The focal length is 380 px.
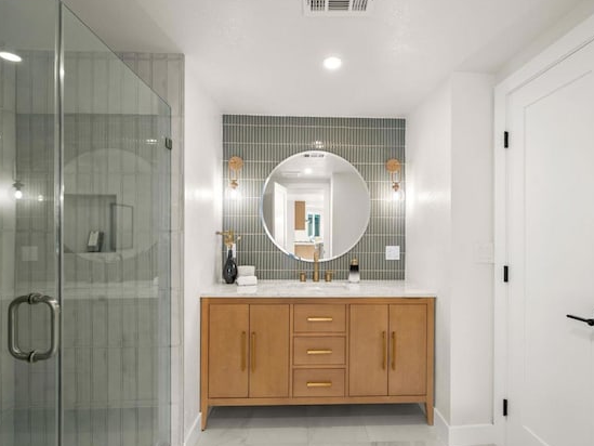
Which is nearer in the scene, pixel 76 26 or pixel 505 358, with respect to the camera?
pixel 76 26

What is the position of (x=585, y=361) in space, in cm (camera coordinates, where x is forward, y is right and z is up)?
(154, 123, -59)

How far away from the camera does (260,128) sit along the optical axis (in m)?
3.20

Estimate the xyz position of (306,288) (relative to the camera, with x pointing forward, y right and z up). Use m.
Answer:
(2.73, 0.07, -0.47)

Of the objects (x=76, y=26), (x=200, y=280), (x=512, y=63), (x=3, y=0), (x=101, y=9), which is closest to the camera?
(x=3, y=0)

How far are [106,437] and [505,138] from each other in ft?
8.12

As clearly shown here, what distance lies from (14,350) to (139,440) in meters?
0.98

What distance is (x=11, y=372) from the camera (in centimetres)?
110

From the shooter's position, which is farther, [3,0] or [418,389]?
[418,389]

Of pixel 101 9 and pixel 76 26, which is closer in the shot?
pixel 76 26

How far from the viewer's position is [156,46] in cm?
206

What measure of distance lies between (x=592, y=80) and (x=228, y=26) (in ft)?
5.24

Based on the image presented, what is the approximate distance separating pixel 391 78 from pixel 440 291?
1.38 meters

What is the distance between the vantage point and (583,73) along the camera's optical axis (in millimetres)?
1584

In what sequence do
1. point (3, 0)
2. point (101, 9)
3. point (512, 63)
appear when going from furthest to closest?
1. point (512, 63)
2. point (101, 9)
3. point (3, 0)

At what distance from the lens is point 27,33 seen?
113 cm

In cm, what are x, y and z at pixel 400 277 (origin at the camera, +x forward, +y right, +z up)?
(319, 89, -47)

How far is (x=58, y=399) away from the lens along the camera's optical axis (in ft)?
4.12

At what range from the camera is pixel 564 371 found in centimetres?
166

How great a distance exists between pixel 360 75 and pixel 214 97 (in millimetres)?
1081

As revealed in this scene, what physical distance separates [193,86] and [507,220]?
200 cm

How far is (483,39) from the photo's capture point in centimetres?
188

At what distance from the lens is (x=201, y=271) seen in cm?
253
